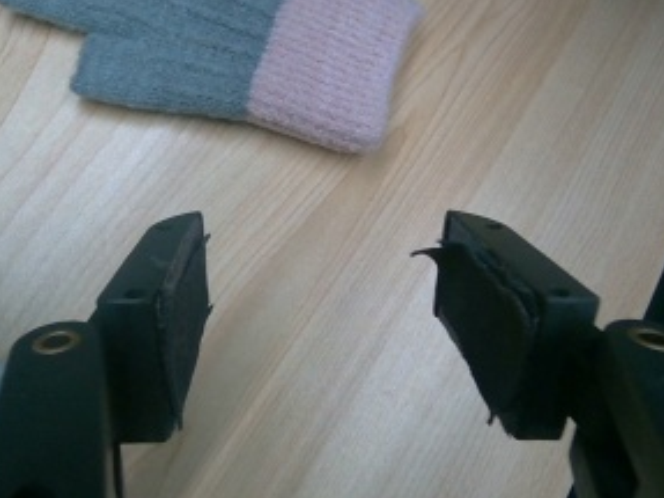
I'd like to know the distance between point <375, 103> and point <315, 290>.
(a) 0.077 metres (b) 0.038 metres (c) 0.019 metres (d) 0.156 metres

a

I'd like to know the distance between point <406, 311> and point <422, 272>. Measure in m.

0.017 metres.

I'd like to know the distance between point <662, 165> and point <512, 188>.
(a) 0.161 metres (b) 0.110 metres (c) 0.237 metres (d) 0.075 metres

d

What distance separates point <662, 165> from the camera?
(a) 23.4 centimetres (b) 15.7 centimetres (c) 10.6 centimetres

a

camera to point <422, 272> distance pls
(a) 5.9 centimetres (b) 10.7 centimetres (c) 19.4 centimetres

c

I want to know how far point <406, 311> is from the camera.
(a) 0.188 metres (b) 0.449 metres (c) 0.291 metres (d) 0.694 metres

a

